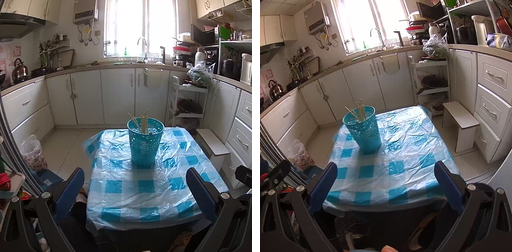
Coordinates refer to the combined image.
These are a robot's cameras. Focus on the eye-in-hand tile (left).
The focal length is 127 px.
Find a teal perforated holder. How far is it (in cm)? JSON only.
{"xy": [145, 143], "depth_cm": 42.2}
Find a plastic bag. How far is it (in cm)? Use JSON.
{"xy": [32, 151], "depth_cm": 76.3}
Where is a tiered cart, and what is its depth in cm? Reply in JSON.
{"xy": [189, 115], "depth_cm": 119.4}
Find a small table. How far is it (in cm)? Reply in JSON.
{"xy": [114, 205], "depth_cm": 33.4}
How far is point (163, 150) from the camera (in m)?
0.576
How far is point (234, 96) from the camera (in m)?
0.711
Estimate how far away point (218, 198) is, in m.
0.065
